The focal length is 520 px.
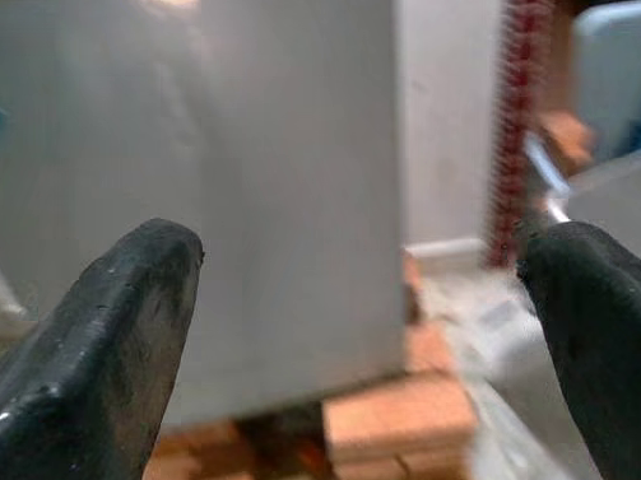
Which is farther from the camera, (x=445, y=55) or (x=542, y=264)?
(x=445, y=55)

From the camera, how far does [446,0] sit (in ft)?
2.88

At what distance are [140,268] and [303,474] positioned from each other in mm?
924

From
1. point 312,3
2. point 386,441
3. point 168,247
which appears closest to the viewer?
point 168,247

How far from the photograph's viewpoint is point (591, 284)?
7.9 cm

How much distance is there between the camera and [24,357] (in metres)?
0.06

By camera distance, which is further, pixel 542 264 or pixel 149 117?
pixel 149 117

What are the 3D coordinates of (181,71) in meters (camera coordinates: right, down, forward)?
(-0.126, -0.153, 0.457)

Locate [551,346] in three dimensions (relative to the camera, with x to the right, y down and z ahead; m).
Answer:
(0.043, 0.020, 0.095)

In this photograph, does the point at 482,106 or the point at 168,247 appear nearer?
the point at 168,247

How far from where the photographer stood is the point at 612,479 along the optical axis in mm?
78

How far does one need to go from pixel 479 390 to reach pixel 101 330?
40.26 inches

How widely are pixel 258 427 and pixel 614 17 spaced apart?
0.90 m

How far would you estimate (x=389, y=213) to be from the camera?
1.977 feet

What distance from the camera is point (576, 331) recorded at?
0.277 feet

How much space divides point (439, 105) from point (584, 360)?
3.175ft

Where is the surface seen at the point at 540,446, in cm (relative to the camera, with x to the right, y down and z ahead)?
(38.2, 35.7, 89.5)

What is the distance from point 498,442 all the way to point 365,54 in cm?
73.7

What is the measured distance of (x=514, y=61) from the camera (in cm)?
92.9

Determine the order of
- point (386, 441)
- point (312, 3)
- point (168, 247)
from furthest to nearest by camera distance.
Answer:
point (386, 441) → point (312, 3) → point (168, 247)

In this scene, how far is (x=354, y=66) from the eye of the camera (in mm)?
487

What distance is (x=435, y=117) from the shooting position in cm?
100.3

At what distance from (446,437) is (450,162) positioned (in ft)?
1.82
